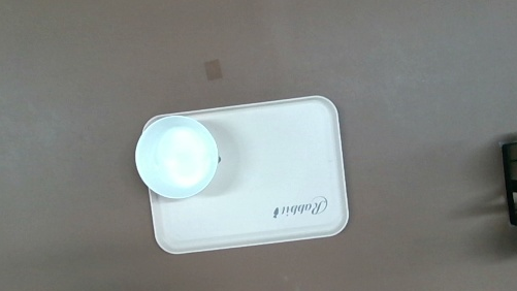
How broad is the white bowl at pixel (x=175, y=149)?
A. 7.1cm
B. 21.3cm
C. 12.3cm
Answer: C
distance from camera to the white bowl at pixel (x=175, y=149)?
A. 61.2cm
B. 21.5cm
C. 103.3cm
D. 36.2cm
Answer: A
